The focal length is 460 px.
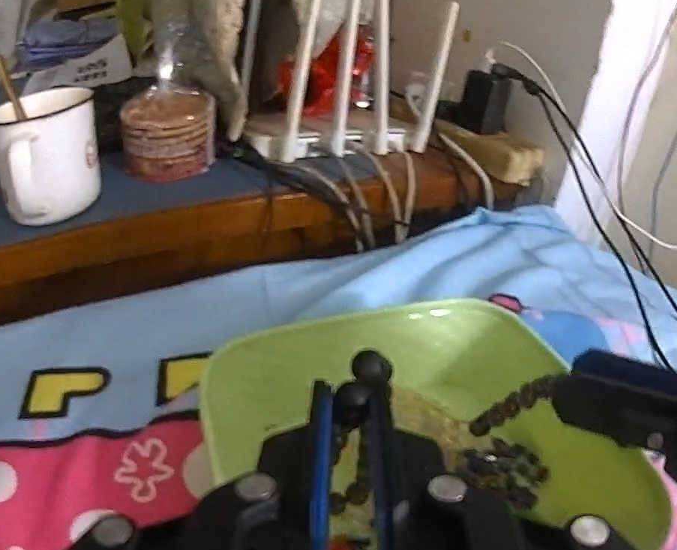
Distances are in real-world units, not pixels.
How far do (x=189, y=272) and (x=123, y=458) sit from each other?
18.5 centimetres

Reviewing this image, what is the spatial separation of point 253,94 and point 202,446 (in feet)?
1.016

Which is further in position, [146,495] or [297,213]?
[297,213]

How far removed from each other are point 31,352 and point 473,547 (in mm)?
289

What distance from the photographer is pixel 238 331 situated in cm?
29.1

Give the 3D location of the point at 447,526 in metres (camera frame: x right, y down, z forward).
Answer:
(0.019, 0.043, 0.070)

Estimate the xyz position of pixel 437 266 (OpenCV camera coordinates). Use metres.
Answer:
(0.083, -0.007, 0.380)

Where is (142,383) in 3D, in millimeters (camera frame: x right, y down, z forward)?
(-114, 62, 246)

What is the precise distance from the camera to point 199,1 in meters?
0.334

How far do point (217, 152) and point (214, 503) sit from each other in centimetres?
38.0

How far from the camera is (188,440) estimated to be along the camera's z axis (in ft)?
0.710

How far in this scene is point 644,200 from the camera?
48.3cm

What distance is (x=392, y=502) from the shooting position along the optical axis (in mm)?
75

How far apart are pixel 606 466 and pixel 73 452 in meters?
0.262

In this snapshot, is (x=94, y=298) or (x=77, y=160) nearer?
(x=77, y=160)

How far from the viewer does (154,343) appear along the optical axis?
0.904 ft

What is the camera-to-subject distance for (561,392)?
13.6 cm

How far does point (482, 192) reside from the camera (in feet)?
1.509

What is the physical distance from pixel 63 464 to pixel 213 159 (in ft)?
0.944

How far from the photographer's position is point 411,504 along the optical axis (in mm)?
75

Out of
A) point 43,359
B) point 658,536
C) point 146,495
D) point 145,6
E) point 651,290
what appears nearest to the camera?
point 658,536

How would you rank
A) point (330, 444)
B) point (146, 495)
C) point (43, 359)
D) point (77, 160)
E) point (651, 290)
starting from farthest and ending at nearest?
point (651, 290)
point (77, 160)
point (43, 359)
point (146, 495)
point (330, 444)
